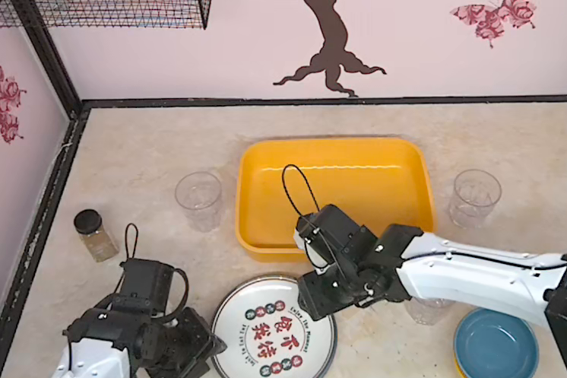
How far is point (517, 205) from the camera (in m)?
1.06
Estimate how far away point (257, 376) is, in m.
0.84
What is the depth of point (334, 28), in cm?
114.9
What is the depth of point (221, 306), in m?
0.89
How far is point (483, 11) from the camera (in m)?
1.13
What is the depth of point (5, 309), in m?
0.99
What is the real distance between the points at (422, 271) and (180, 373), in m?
0.37
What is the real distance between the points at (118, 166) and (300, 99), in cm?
42.3
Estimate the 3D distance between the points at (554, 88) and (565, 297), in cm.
90.1
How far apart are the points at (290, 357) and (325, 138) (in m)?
0.48
